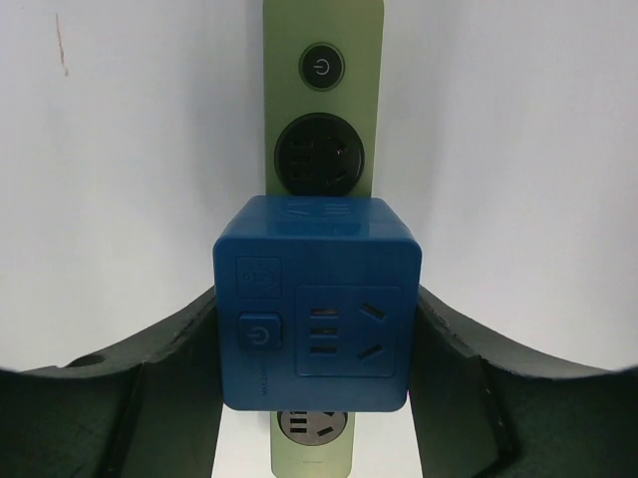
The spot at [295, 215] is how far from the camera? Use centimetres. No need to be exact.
The depth is 13 centimetres.
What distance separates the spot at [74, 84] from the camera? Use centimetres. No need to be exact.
About 17 centimetres from the camera.
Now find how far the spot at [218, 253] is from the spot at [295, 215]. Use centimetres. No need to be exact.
Looks like 3 centimetres.
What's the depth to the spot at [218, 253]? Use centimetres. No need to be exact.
It's about 11 centimetres away.
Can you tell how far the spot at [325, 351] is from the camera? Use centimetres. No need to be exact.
Somewhere near 11 centimetres.
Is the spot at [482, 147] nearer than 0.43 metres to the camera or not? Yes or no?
Yes.
